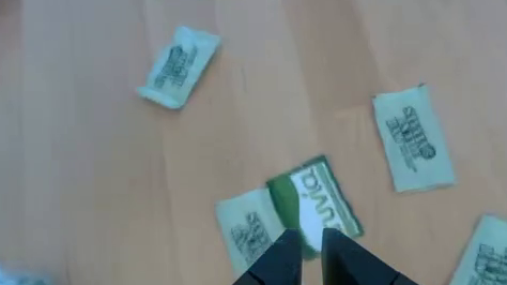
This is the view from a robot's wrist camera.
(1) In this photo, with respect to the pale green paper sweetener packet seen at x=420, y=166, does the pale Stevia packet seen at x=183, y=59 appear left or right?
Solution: left
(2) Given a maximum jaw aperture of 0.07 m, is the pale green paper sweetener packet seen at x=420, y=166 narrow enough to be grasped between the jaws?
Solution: Yes.
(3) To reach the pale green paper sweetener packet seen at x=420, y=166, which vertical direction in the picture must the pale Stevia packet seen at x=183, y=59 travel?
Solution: down
